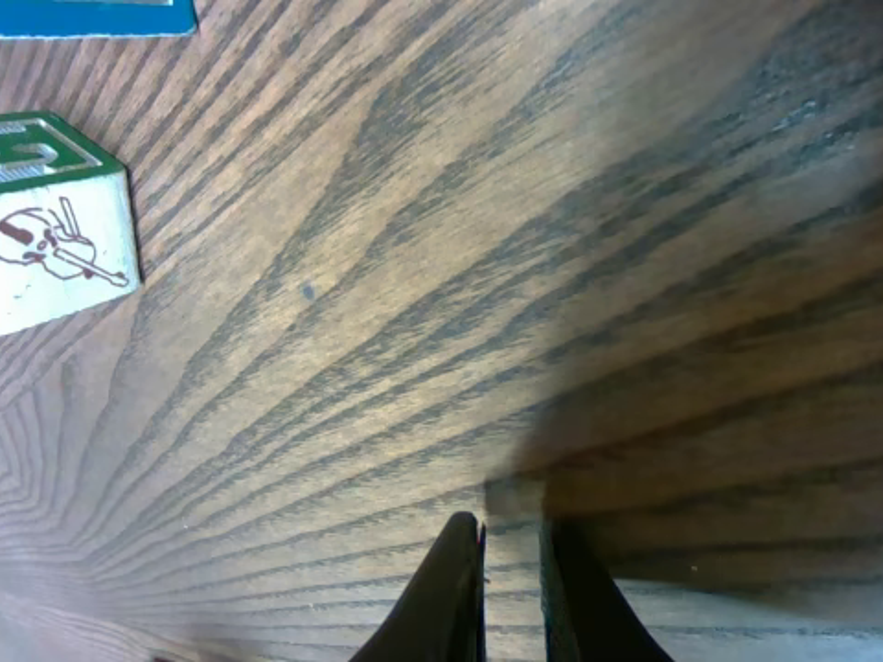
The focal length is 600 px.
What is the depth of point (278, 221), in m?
0.102
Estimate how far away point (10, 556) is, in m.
0.417
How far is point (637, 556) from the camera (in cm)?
8.9
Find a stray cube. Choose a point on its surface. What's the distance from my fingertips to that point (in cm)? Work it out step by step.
Where the fingertips would meet: at (528, 547), depth: about 9.5 cm
Stray cube: at (43, 260), depth: about 11.4 cm
Forward = object depth - fingertip depth = 11.4 - 9.5 = 1.9 cm
Right of the fingertips: about -9.4 cm
Down from the fingertips: about -4.8 cm
Total distance = sqrt(forward^2 + right^2 + down^2) = sqrt(1.9^2 + (-9.4)^2 + (-4.8)^2) = 10.7 cm
